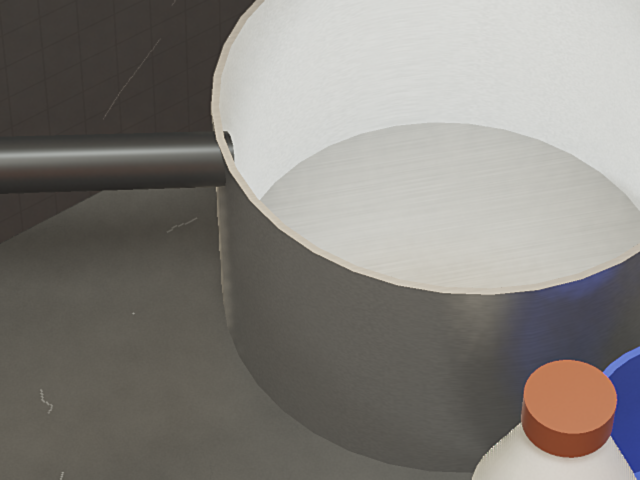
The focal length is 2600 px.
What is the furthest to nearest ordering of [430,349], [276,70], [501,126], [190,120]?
[190,120]
[501,126]
[276,70]
[430,349]

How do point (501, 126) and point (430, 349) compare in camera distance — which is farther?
point (501, 126)

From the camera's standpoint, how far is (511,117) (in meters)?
1.158

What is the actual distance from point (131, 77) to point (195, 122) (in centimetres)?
7.8

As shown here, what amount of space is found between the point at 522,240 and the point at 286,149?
0.361 feet

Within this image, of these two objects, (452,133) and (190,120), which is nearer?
(452,133)

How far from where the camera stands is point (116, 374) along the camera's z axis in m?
1.074

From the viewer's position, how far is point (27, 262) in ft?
3.654

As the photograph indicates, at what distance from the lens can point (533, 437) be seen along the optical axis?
84.1cm

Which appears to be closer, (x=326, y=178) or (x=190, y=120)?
(x=326, y=178)

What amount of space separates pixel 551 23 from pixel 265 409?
0.207m

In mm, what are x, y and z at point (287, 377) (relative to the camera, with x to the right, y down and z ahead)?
(-13, 55, 1043)

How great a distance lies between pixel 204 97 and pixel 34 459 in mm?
558

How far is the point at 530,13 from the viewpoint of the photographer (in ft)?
3.642

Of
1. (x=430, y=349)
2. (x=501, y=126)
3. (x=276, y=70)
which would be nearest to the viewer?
(x=430, y=349)

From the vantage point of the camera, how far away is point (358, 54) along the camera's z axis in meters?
1.124

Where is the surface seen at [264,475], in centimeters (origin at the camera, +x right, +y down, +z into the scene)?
(-2.2, 9.4, 104.2)

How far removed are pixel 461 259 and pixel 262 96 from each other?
11.1 cm

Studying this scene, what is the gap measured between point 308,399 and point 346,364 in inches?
1.58

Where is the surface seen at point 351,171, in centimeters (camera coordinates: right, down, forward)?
(1.4, -3.0, 114.6)

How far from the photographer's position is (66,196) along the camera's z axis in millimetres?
1551

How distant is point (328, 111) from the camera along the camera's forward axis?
1.140 m

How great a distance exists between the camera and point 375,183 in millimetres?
1142
